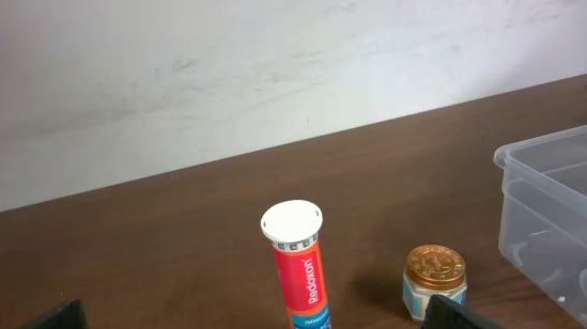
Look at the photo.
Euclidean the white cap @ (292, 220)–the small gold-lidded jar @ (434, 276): 12.7 cm
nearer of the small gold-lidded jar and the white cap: the white cap
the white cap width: 3.2 cm
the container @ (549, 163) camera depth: 28.8 cm
